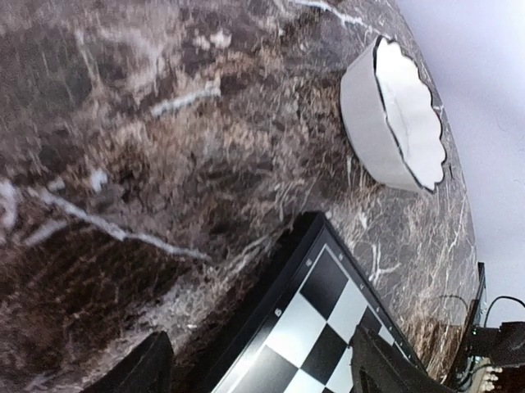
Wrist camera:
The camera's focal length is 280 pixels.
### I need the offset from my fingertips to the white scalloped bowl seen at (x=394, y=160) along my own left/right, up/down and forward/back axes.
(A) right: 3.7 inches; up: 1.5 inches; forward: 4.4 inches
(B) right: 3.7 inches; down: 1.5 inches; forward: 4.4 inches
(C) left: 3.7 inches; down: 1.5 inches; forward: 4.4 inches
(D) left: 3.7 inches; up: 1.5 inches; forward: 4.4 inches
A

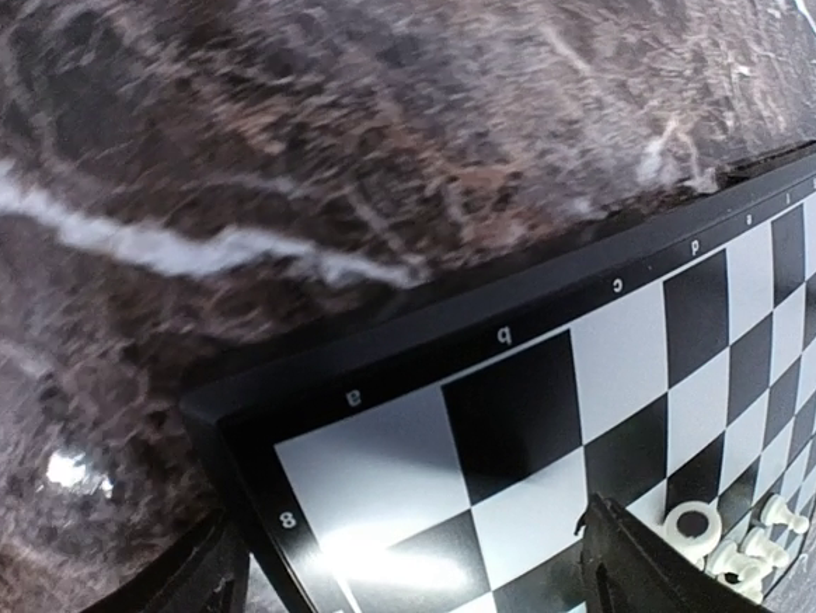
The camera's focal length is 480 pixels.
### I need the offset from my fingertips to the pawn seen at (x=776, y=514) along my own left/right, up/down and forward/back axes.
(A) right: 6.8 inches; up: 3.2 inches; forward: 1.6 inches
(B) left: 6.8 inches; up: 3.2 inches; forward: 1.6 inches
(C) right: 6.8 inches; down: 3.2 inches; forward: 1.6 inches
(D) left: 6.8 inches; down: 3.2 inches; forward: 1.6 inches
C

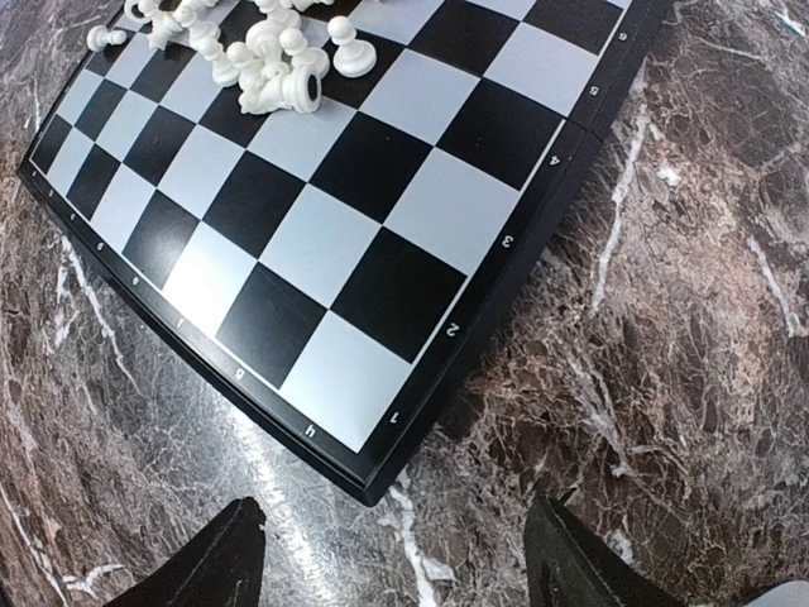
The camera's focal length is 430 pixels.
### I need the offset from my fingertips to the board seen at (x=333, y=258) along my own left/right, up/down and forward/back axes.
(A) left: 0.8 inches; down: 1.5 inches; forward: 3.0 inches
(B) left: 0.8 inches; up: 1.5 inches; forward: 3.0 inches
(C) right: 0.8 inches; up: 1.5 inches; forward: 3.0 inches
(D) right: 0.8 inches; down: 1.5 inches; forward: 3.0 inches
B

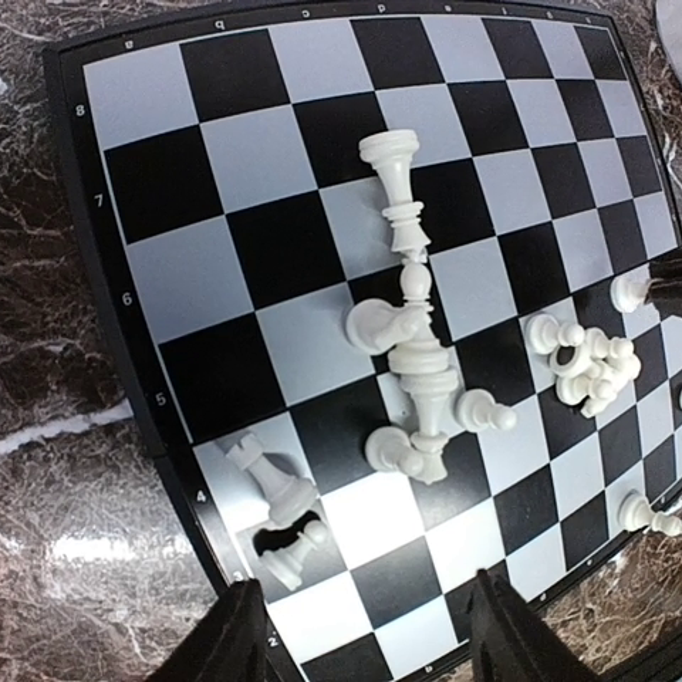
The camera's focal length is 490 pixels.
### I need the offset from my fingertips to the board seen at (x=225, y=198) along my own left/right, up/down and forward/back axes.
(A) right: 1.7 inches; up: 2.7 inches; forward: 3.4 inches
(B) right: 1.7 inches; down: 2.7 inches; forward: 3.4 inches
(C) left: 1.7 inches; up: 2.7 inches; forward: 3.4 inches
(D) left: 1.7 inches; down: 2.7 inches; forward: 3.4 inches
C

